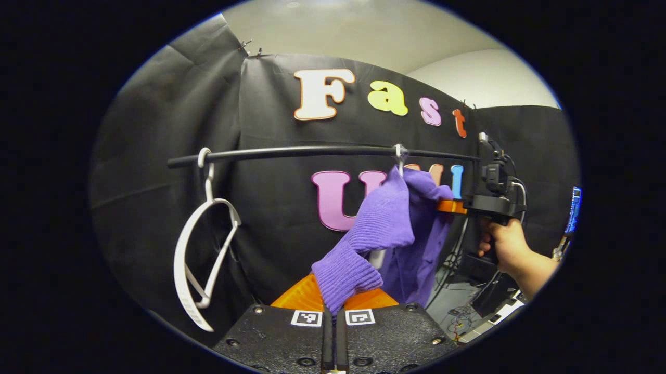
distance camera the black rail located at [311, 152]
Tell me briefly. The camera sees the black rail located at [311, 152] at a depth of 9.9 inches.
distance camera point [259, 178]
Tell me briefly. The camera sees point [259, 178] at a depth of 21.6 inches.
distance camera point [263, 266]
Tell me briefly. The camera sees point [263, 266] at a depth of 21.8 inches.
distance camera point [343, 189]
Tell me briefly. The camera sees point [343, 189] at a depth of 26.5 inches.
distance camera point [411, 126]
Tell me briefly. The camera sees point [411, 126] at a depth of 29.7 inches.
distance camera point [453, 151]
Tell me briefly. The camera sees point [453, 151] at a depth of 34.9 inches.
Estimate the true distance between the black rail located at [311, 152] and point [343, 189]. Tell me briefly. distance from the black rail located at [311, 152] to point [343, 189] is roughly 17.0 inches
What is the distance between the camera and point [302, 246]? Tell me briefly. Point [302, 246] has a depth from the camera of 24.2 inches.
